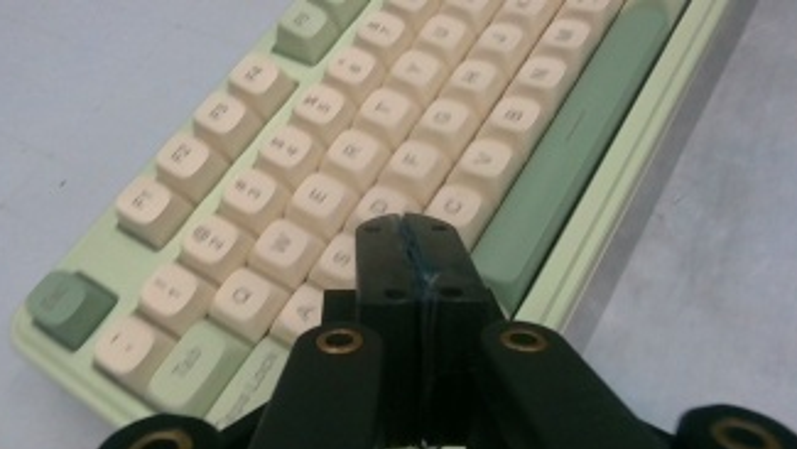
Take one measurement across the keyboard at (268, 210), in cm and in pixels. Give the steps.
True span ≈ 20.3 cm
Edges: (41, 277), (682, 90)
Span in the image = sqrt((682 - 41)^2 + (277 - 90)^2) = 668 px
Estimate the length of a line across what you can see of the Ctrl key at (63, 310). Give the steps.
True span ≈ 1.9 cm
Edges: (45, 332), (89, 279)
Span in the image = sqrt((89 - 45)^2 + (332 - 279)^2) = 69 px
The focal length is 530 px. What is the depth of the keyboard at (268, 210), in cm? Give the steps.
Distance from the camera = focal length * true span / span in the image = 530 * 20.3 / 668 = 16.1 cm
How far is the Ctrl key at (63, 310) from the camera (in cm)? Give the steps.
Distance from the camera = focal length * true span / span in the image = 530 * 1.9 / 69 = 14.6 cm
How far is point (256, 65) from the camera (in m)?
0.179
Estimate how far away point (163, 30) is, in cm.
26.4
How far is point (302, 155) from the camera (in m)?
0.164
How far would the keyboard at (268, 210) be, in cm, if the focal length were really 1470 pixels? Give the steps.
Distance from the camera = focal length * true span / span in the image = 1470 * 20.3 / 668 = 44.7 cm
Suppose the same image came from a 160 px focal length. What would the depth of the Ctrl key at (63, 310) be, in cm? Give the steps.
Distance from the camera = focal length * true span / span in the image = 160 * 1.9 / 69 = 4.4 cm
